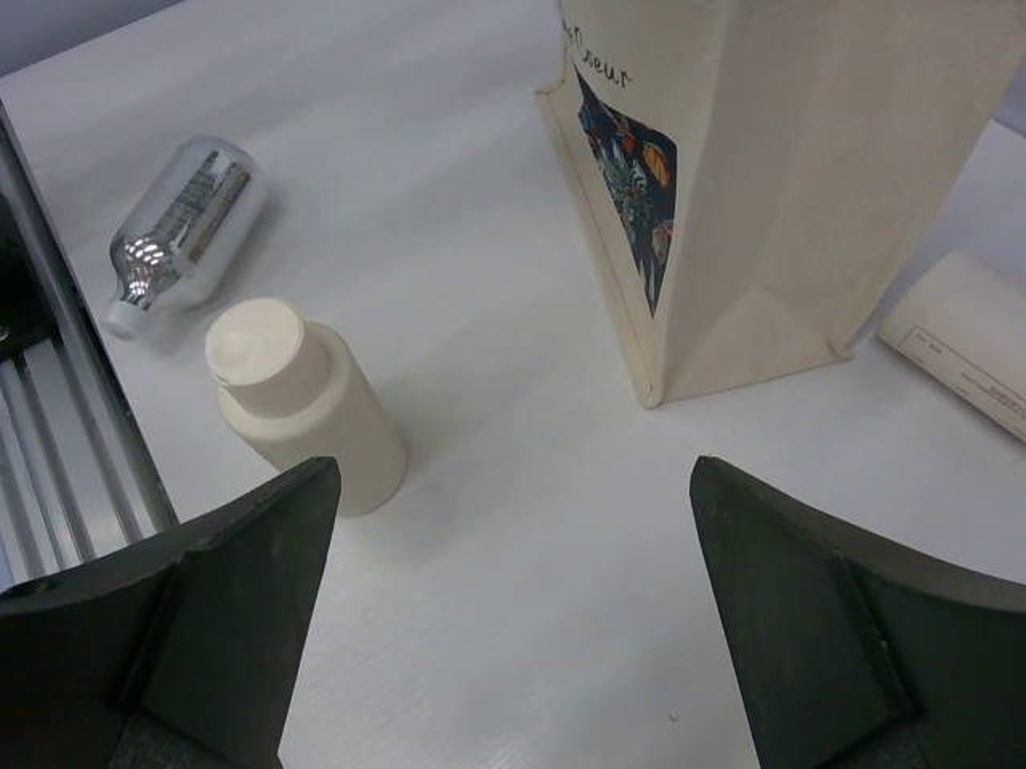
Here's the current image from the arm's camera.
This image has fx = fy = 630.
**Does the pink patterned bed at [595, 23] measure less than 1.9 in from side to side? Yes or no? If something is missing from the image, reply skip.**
skip

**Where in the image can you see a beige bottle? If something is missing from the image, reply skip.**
[305, 409]

